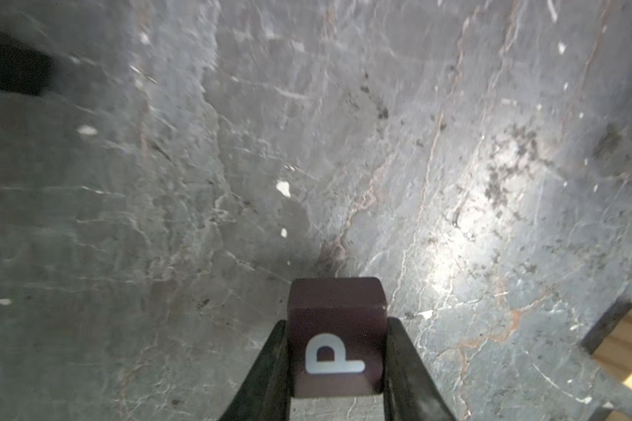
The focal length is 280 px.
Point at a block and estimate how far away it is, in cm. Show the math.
Position in the image: (335, 309)
Opposite edges: (288, 338), (385, 336)
Apparent size = √((385 - 288)² + (338 - 336)²) = 97 px
True size ≈ 2.9 cm
Depth = focal length × true size / apparent size = 280 × 2.9 / 97 = 8.4 cm
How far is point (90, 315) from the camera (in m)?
0.108
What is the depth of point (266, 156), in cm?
10.0
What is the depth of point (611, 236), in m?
0.116
